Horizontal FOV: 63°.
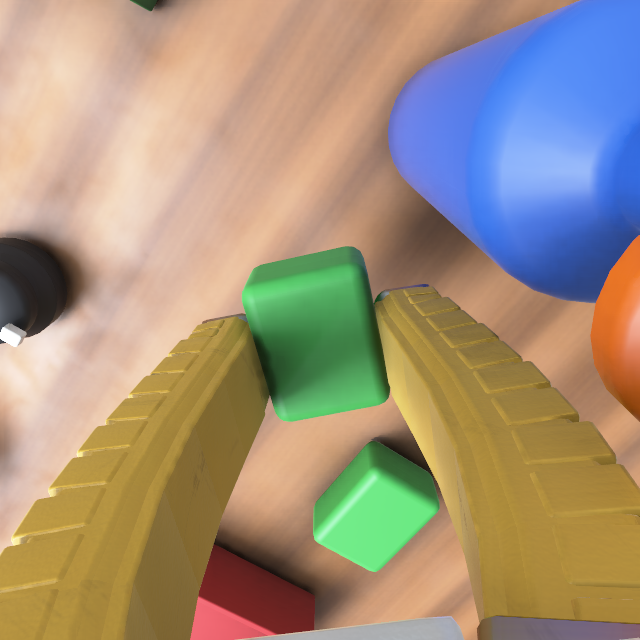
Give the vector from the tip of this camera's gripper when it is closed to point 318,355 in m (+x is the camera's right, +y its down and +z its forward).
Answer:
(-0.001, 0.002, -0.012)

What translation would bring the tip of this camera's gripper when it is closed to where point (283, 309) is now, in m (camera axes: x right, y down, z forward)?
(-0.011, -0.012, -0.017)

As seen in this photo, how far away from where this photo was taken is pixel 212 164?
219 millimetres

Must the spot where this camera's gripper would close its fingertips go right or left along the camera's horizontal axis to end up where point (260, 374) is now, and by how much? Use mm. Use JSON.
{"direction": "left", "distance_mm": 19}

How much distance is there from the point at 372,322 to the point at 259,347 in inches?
1.36

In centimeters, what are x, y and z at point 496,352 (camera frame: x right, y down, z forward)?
(3.8, 0.7, 11.2)

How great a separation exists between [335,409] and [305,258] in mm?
48

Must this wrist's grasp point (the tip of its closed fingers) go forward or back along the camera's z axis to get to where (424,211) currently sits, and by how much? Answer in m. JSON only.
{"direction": "forward", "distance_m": 0.057}

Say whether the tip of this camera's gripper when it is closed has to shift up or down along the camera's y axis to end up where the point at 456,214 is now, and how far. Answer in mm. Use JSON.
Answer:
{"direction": "up", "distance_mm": 32}

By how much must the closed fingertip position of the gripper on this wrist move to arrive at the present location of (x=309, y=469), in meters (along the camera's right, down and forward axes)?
(-0.006, 0.070, 0.109)

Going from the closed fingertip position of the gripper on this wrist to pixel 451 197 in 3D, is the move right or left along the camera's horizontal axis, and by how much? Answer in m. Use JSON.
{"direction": "right", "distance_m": 0.028}

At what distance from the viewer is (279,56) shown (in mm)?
203

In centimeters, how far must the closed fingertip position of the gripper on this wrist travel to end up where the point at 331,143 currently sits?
9.4

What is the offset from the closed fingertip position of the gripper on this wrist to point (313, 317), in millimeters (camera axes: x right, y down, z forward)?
(-2, -9, -16)

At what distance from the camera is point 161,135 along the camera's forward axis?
8.44 inches

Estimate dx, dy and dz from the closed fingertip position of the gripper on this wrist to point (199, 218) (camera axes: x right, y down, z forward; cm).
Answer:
(-5.3, -5.3, 5.9)

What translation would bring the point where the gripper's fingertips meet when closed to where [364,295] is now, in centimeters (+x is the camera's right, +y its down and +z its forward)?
(1.2, -1.6, -1.8)

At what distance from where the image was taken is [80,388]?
0.259 m

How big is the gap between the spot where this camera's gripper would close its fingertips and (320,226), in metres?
0.078

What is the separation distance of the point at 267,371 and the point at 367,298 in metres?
0.038
